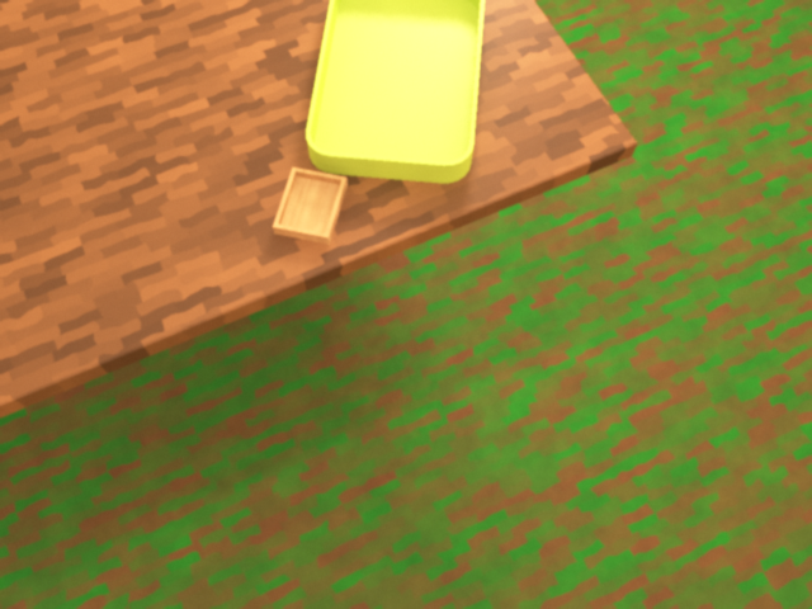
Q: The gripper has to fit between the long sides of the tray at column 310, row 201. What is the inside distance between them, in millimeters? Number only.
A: 55
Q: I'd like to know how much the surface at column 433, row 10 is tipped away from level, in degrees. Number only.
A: 0
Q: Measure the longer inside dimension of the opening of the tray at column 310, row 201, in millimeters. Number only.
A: 73
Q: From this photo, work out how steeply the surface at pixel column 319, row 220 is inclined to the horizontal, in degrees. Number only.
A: 0
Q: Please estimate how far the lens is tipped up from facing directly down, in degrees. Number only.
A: 25
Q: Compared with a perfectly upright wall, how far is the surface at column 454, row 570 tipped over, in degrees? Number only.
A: 90
